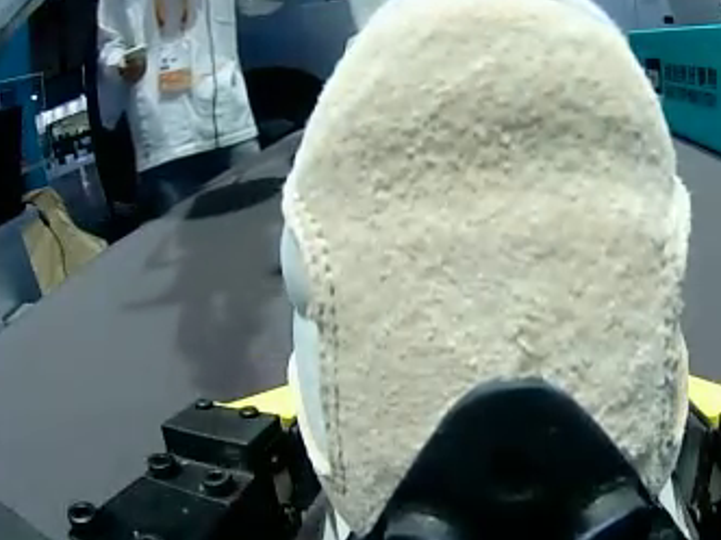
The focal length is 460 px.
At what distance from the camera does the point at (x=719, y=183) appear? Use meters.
Approx. 0.288 meters
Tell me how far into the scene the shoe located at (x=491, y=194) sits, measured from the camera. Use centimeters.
Approx. 6.4 centimeters
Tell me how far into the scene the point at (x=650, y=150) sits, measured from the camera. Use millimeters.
Approx. 61 millimeters
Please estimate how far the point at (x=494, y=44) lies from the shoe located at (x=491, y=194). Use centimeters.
Approx. 2.3 centimeters
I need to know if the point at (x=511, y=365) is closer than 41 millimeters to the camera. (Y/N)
N
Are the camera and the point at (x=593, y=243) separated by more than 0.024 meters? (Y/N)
Y
